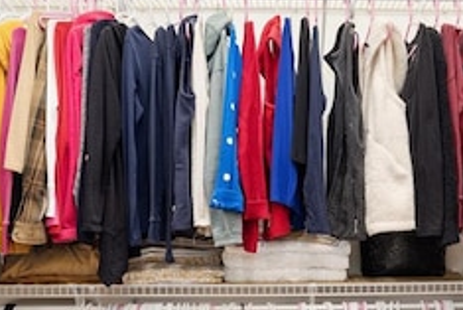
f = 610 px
Question: Check the length of the handbag. (Unit: centimetres) Use a full sentence.
Answer: The estimate for the length of the handbag is 27 centimetres.

